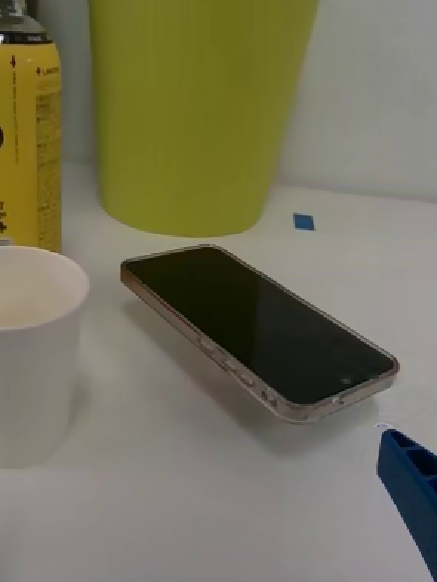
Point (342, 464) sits 29.1 centimeters from the camera.
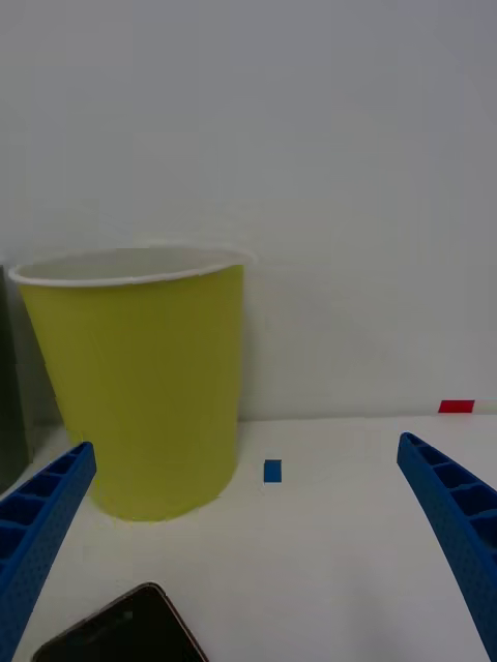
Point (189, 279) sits 29.7 centimeters from the camera.
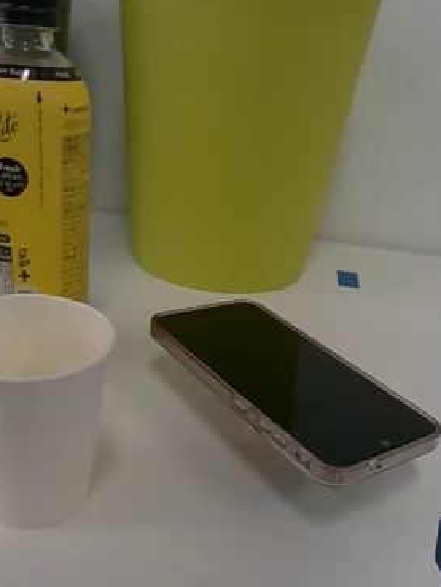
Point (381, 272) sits 60.1 centimeters from the camera.
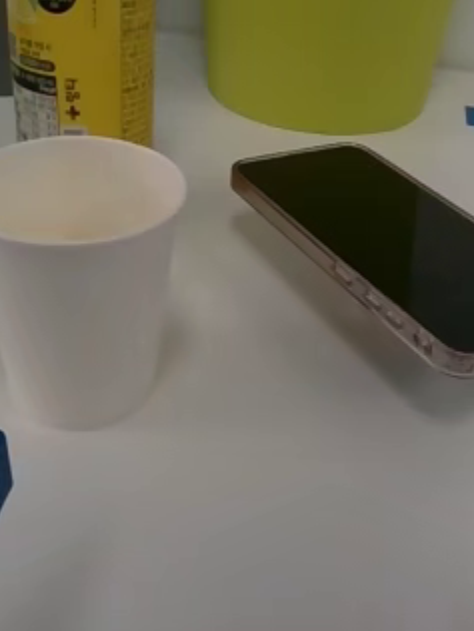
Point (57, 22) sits 31.8 centimeters from the camera.
